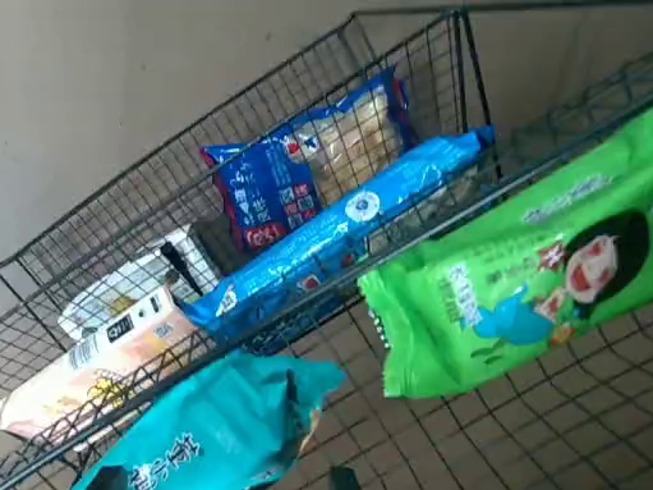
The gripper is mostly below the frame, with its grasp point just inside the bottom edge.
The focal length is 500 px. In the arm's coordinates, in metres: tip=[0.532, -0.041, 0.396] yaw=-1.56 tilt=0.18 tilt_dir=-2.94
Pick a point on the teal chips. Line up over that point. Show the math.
Teal chips: at (210, 440)
Where the gripper would land: (230, 482)
Error right in the image ≈ -0.005 m
Error up in the image ≈ 0.017 m
Image right, in the arm's axes = (cos(yaw), sin(yaw)) = (cos(-1.56), sin(-1.56)) = (0.011, -1.000)
Image up, in the arm's axes = (-sin(yaw), cos(yaw)) = (1.000, 0.011)
Move = error right × image right + error up × image up = -0.005 × (0.011, -1.000) + 0.017 × (1.000, 0.011) = (0.017, 0.005) m
Goal = tip + move = (0.532, -0.041) + (0.017, 0.005) = (0.549, -0.036) m
Length of the move = √(0.017² + 0.005²) = 0.018 m
Lined up to begin with (within 0.02 m)? 0.018 < 0.02, so yes
